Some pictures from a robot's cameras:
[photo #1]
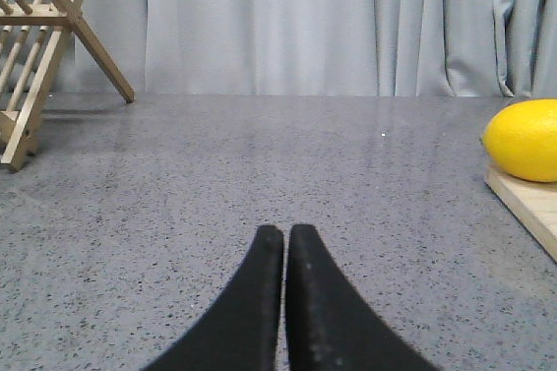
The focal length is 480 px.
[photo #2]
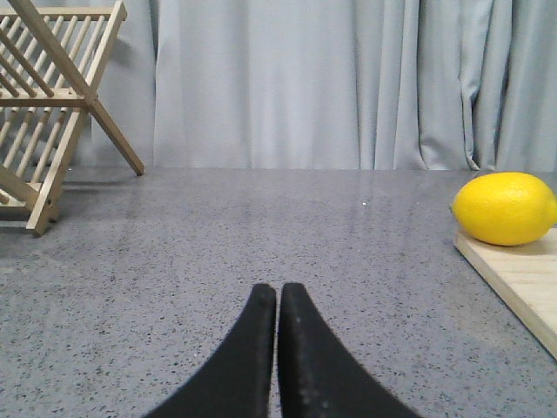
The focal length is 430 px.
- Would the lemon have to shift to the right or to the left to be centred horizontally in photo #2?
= left
